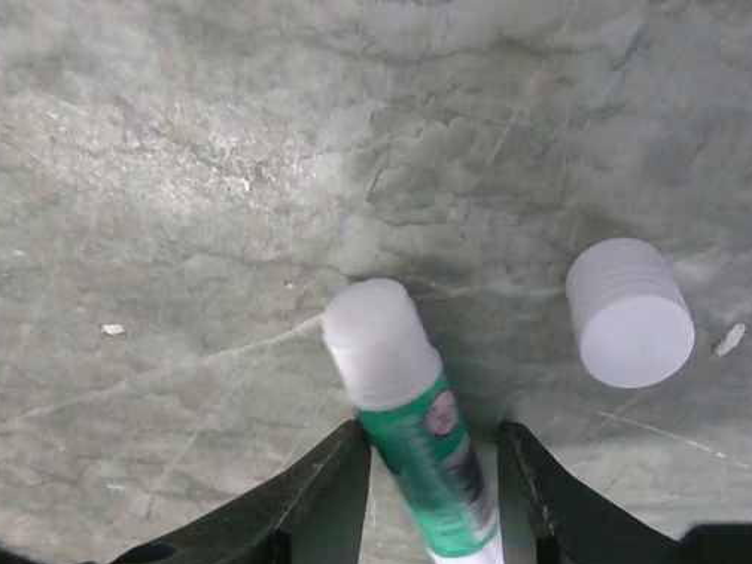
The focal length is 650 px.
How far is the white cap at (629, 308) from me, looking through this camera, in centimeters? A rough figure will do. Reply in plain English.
Relative to the camera, the white cap at (629, 308) sits at a depth of 11 cm.

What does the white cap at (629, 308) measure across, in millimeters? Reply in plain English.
Measured across, the white cap at (629, 308) comes to 18 mm.

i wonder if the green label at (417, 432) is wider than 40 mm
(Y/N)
N

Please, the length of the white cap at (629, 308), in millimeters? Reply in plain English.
At full length, the white cap at (629, 308) measures close to 28 mm.

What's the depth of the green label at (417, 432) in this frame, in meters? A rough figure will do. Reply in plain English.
In camera coordinates, the green label at (417, 432) has a depth of 0.13 m.

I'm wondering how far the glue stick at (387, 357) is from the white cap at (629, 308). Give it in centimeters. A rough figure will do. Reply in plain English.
The white cap at (629, 308) and the glue stick at (387, 357) are 4 cm apart.

